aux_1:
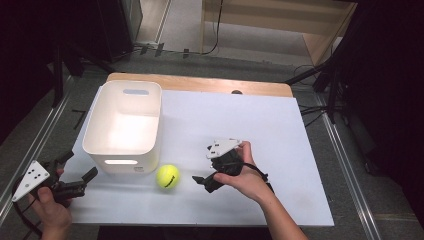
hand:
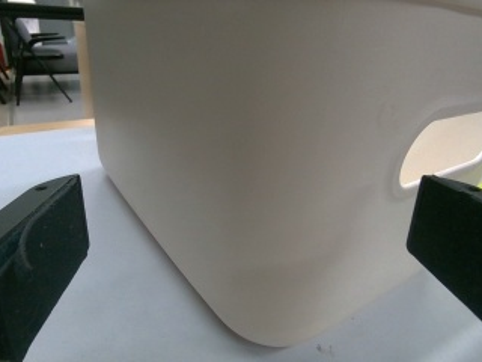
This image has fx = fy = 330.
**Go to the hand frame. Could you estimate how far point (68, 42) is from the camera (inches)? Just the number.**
97.1

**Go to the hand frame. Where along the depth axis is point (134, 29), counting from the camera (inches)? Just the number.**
6.5

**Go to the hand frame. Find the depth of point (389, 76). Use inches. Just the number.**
4.4

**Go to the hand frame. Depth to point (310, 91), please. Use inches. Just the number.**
3.9

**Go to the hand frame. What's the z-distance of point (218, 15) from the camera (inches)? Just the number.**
4.2

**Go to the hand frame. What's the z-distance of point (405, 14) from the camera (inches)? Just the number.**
4.0

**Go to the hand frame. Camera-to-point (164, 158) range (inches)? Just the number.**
6.7

